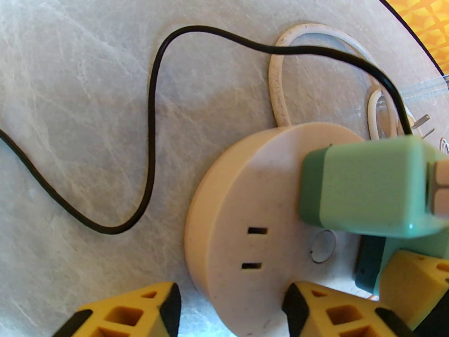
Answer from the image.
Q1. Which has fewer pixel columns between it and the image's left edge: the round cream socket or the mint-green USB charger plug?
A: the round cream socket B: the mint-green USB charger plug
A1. A

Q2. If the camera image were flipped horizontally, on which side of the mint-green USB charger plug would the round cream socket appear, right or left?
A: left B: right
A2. B

